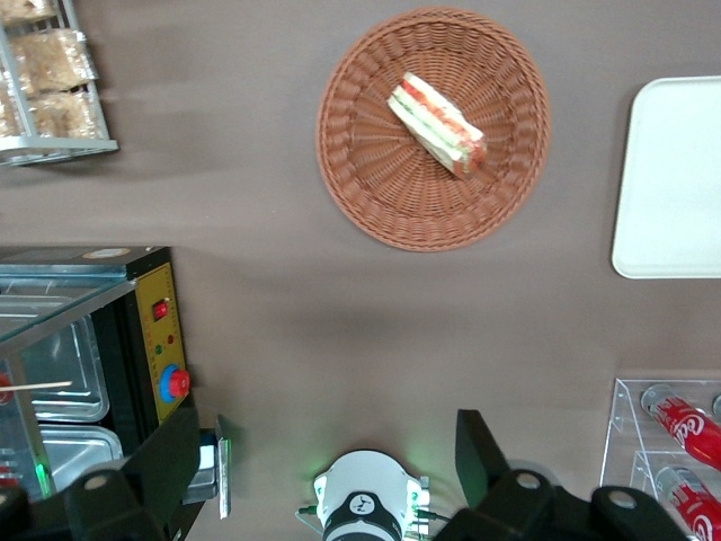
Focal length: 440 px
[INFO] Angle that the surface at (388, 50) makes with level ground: 51°
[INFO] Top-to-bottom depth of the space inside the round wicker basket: 0.046 m
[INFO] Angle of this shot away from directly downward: 16°
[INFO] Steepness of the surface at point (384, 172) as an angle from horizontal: 6°
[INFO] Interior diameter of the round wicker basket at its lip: 0.279 m
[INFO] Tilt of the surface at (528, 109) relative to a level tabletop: 54°
